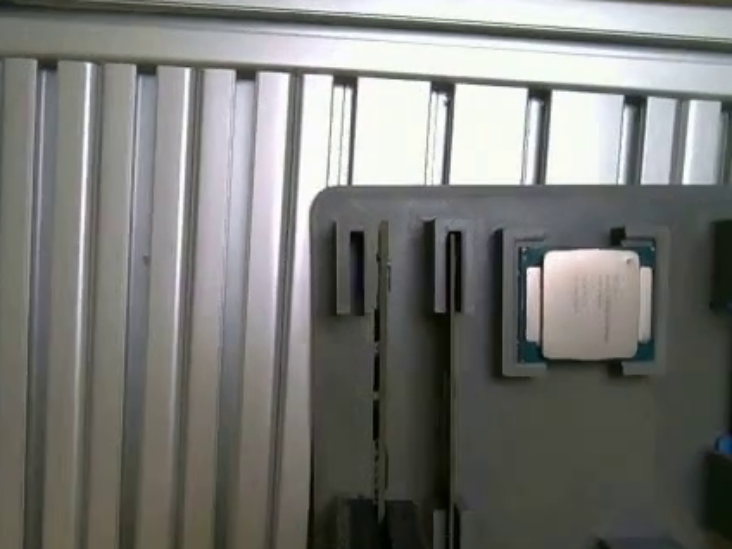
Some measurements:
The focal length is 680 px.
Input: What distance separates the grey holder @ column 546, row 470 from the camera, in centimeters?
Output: It's roughly 27.5 cm from the lens.
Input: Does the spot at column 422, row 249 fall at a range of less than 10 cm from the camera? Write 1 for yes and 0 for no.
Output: 0
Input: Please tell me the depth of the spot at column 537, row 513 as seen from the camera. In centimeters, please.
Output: It's 27.4 cm away.
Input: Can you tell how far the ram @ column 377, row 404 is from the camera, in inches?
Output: 10.7 in, roughly.
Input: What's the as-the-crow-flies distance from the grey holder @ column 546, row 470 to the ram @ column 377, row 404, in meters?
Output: About 0.074 m apart.
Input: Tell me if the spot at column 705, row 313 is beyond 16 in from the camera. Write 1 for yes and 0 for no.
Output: 0
